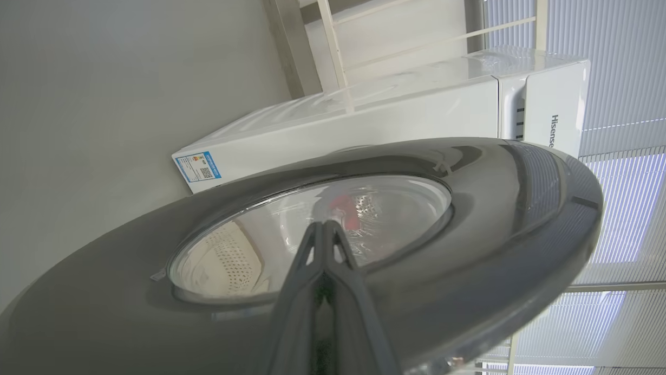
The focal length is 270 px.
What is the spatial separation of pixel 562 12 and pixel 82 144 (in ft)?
4.979

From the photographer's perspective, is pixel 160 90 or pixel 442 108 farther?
pixel 160 90

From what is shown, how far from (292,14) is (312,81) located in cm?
26.2

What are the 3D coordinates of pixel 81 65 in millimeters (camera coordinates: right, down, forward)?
(-461, -224, 452)

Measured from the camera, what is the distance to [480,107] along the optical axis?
38.5 centimetres

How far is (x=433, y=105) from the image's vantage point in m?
0.403

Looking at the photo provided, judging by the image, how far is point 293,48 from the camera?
100.4 centimetres

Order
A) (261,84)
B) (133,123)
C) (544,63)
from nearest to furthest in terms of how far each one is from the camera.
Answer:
(544,63) < (133,123) < (261,84)

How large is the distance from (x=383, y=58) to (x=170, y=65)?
0.812 m

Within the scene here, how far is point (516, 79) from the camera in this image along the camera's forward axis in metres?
0.362

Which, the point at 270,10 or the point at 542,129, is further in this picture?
the point at 270,10

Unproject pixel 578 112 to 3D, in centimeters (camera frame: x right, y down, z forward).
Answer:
(35.4, -10.8, 36.7)

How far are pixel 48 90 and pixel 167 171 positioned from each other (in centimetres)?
25.0

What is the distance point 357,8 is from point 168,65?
741 millimetres

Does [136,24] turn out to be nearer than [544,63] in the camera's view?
No

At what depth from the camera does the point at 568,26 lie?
3.137 ft

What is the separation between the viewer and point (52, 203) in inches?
15.95

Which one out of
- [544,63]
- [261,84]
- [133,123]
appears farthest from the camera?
[261,84]

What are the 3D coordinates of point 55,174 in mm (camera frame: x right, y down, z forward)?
(-458, -22, 412)

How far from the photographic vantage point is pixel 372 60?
3.649ft

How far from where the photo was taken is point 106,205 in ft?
1.579

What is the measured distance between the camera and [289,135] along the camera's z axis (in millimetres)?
497

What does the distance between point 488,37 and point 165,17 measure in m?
1.105
